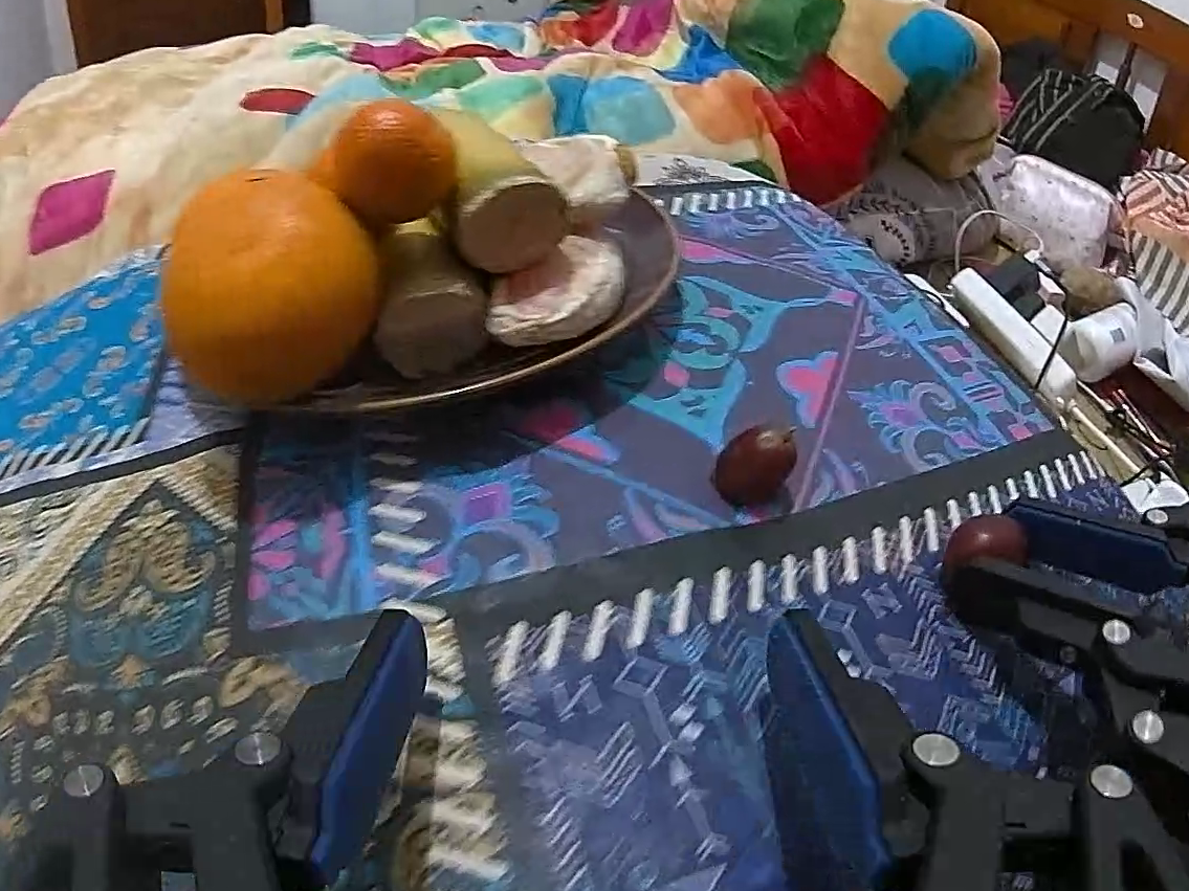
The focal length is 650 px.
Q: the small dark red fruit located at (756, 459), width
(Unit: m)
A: Best guess: 0.018m.
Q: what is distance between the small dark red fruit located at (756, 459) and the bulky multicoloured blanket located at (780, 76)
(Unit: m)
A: Looks like 0.635m.
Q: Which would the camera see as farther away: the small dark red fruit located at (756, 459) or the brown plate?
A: I'd go with the brown plate.
